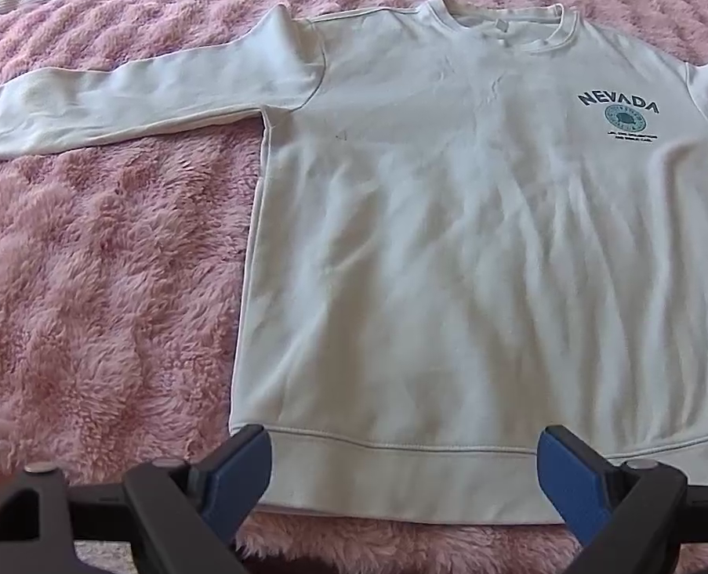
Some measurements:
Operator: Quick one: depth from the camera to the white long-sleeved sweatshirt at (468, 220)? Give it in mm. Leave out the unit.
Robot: 461
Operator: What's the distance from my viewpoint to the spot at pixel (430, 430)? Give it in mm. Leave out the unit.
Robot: 362
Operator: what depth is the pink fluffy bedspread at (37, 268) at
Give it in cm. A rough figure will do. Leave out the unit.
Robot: 43
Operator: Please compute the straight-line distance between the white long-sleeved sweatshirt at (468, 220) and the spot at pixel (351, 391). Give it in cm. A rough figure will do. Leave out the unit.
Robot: 18
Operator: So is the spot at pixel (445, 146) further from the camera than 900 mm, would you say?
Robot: No
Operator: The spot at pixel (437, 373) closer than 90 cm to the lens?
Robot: Yes
